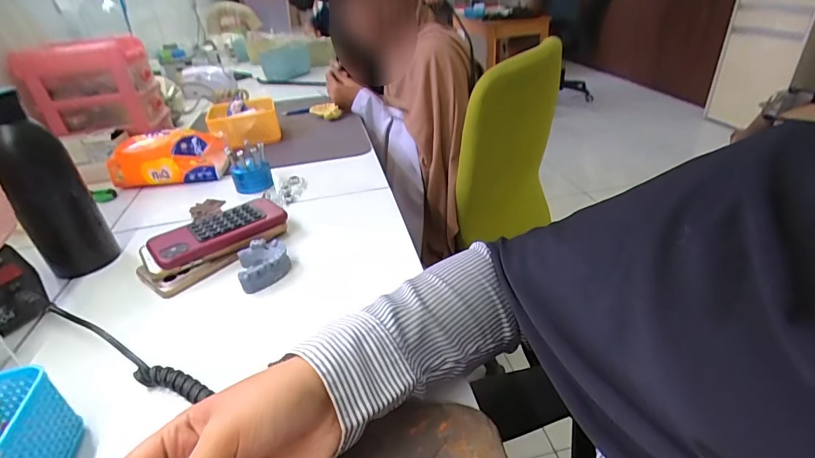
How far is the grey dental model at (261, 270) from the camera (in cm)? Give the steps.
Opposite edges: (239, 262), (291, 262)
True size ≈ 5.7 cm
Size in pixels = 291 − 239 = 52 px
Focal length ≈ 420 px
Distance = focal length × true size ÷ size in pixels = 420 × 5.7 ÷ 52 = 46.0 cm
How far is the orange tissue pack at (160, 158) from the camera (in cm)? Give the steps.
Opposite edges: (106, 162), (227, 151)
True size ≈ 20.2 cm
Size in pixels = √((227 − 106)² + (162 − 151)²) = 121 px
Distance = focal length × true size ÷ size in pixels = 420 × 20.2 ÷ 121 = 70.1 cm
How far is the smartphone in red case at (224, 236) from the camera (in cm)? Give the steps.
Opposite edges: (152, 257), (283, 208)
True size ≈ 16.8 cm
Size in pixels = √((283 − 152)² + (257 − 208)²) = 140 px
Distance = focal length × true size ÷ size in pixels = 420 × 16.8 ÷ 140 = 50.4 cm
